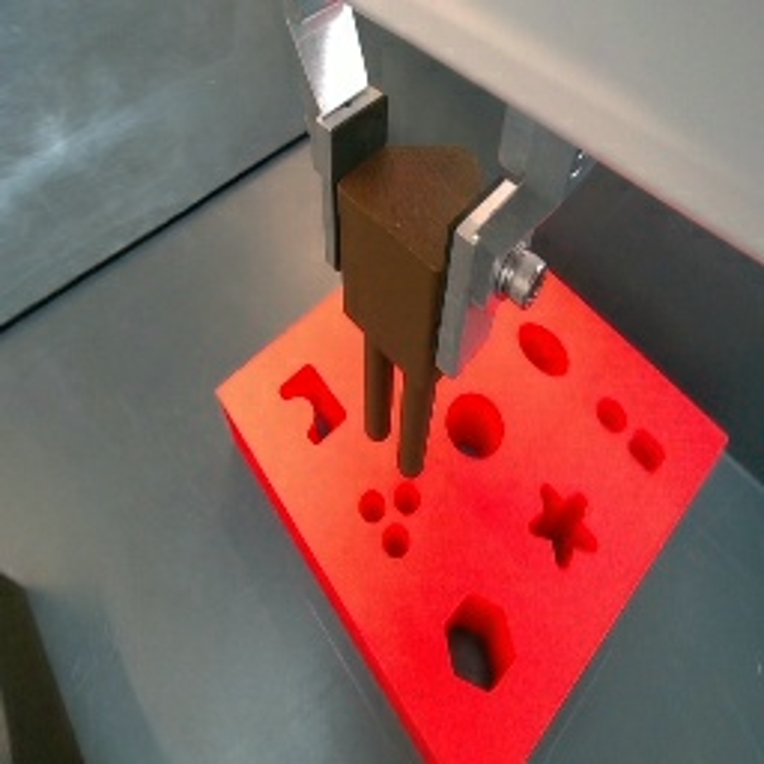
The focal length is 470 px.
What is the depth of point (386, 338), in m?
0.144
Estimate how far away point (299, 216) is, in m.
0.442
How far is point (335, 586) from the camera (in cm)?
24.6
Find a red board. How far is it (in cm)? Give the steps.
Location: (562, 464)
Endpoints: (336, 601), (641, 357)
Apparent size = √((641 - 336)² + (601 - 357)²) = 391 px
Actual size ≈ 23.1 cm
Depth = focal length × actual size / apparent size = 470 × 23.1 / 391 = 27.8 cm
